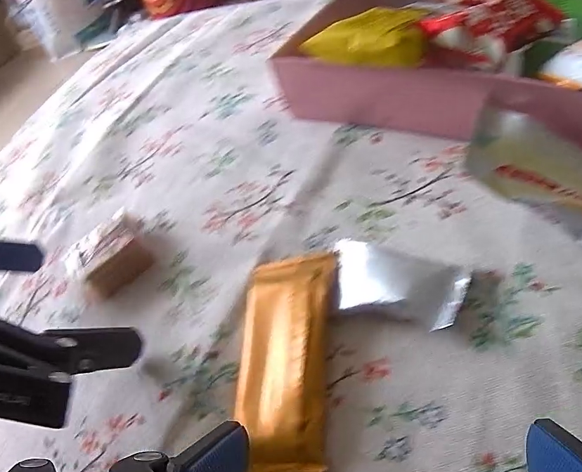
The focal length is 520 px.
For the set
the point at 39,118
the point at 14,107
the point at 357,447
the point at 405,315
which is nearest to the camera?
the point at 357,447

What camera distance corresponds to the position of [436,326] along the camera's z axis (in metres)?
0.196

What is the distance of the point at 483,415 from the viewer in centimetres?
16.9

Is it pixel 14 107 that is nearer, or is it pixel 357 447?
pixel 357 447

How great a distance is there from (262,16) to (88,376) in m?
0.359

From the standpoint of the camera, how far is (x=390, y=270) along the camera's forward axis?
215mm

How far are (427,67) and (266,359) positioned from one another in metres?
0.161

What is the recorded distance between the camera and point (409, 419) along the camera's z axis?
0.583ft

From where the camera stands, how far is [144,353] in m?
0.236

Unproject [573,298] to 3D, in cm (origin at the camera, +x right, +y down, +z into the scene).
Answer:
(11.3, 2.3, 18.9)

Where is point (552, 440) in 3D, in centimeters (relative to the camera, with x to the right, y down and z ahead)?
(5.8, 4.6, 10.1)

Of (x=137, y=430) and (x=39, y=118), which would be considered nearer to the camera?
(x=137, y=430)

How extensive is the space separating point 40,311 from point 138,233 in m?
0.081

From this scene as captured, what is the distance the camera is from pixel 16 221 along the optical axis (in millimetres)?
366

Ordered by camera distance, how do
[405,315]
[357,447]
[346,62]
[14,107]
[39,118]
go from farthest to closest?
1. [14,107]
2. [39,118]
3. [346,62]
4. [405,315]
5. [357,447]

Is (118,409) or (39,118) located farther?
(39,118)

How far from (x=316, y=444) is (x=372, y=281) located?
7.1cm

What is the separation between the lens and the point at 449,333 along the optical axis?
7.75 inches

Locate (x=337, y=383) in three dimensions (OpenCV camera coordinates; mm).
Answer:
(17, 57, 197)

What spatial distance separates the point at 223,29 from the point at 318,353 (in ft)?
1.199

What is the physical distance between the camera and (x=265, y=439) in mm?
179

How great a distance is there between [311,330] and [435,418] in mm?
60

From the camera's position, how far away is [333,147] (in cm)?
29.6
